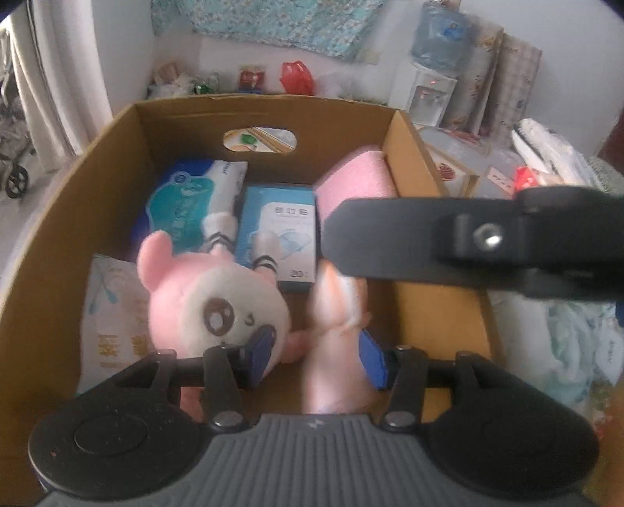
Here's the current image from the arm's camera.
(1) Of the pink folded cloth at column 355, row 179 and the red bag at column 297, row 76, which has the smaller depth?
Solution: the pink folded cloth
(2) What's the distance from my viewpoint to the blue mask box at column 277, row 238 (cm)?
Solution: 25 cm
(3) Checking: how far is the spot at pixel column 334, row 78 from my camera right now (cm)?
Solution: 149 cm
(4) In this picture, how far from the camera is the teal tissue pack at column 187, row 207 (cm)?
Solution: 24 cm
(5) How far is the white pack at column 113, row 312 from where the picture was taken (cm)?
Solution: 17 cm
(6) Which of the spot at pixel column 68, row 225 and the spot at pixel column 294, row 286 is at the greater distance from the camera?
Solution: the spot at pixel column 294, row 286
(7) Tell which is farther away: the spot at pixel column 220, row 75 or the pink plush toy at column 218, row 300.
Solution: the spot at pixel column 220, row 75
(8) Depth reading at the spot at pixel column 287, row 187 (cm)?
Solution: 29 cm
